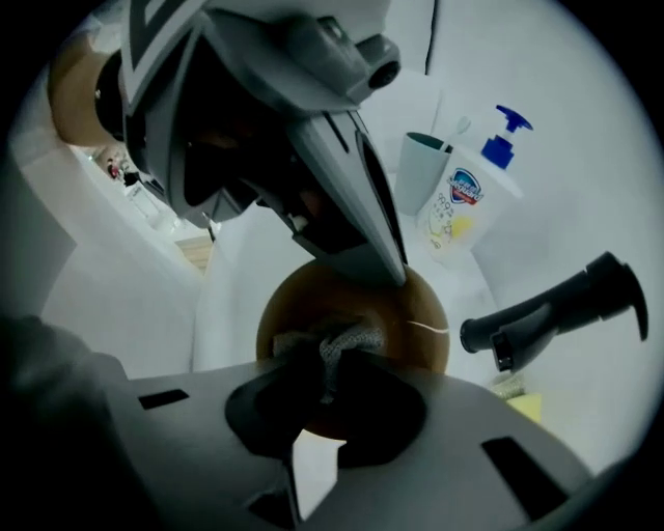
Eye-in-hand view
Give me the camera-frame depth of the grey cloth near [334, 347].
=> Close to 83 mm.
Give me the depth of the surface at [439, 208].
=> Close to 168 mm.
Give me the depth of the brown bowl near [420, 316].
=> Close to 91 mm.
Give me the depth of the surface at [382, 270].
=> Close to 89 mm.
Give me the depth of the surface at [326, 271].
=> Close to 93 mm.
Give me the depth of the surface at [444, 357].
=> Close to 78 mm.
